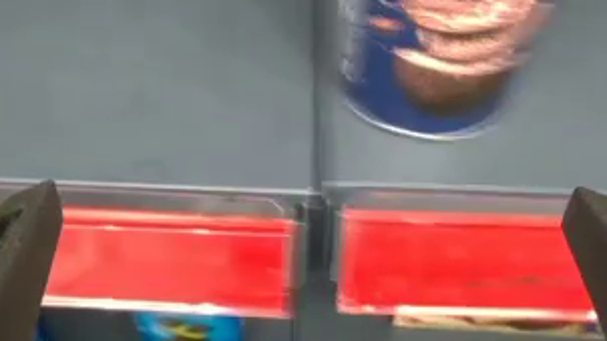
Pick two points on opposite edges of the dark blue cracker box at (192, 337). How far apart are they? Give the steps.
Actual size ≈ 8.8 cm
Edges: (142, 335), (241, 339)
Apparent size = √((241 − 142)² + (339 − 335)²) = 99 px
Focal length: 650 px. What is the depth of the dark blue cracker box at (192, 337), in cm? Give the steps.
Distance = focal length × actual size ÷ apparent size = 650 × 8.8 ÷ 99 = 57.8 cm
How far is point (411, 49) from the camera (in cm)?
23.4
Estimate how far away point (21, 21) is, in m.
0.298
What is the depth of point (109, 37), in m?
0.292
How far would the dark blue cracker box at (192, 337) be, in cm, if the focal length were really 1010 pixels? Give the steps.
Distance = focal length × actual size ÷ apparent size = 1010 × 8.8 ÷ 99 = 89.8 cm
